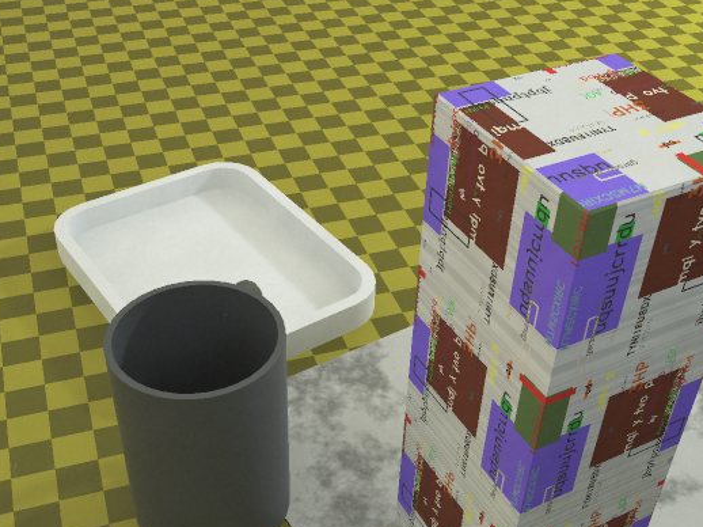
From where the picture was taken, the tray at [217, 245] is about 58.2 cm away.
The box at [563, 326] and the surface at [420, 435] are 12.2 cm apart.
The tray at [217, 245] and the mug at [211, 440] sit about 24.9 cm from each other.
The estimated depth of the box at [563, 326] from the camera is 26.0 cm.
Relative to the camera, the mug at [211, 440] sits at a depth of 34.8 cm.
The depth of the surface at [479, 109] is 28.1 cm.
